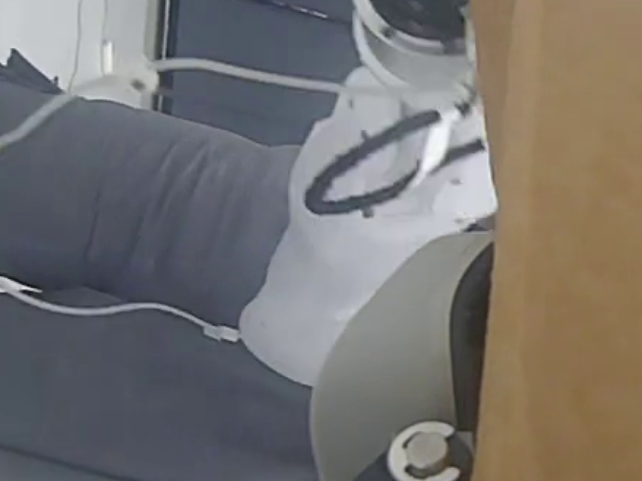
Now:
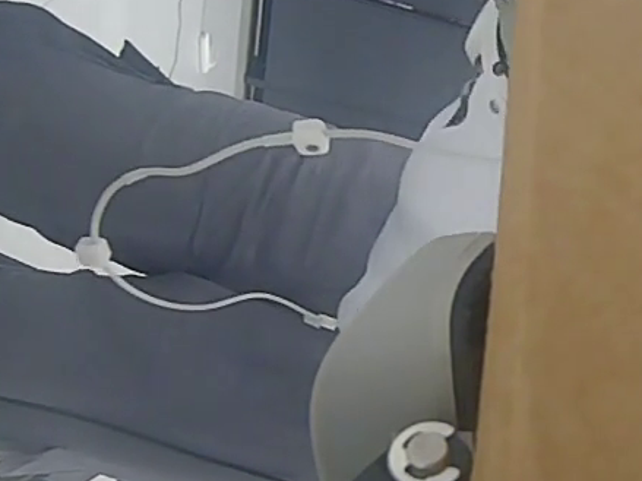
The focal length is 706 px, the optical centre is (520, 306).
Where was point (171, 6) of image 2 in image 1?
[70, 13]
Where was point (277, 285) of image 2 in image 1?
[175, 296]
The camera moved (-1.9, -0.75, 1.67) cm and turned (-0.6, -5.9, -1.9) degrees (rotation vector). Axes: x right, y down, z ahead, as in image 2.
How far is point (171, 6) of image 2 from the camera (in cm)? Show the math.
Same point in image 1: (70, 13)
Lens distortion: too large to triangulate
Depth ≈ 267.6 cm
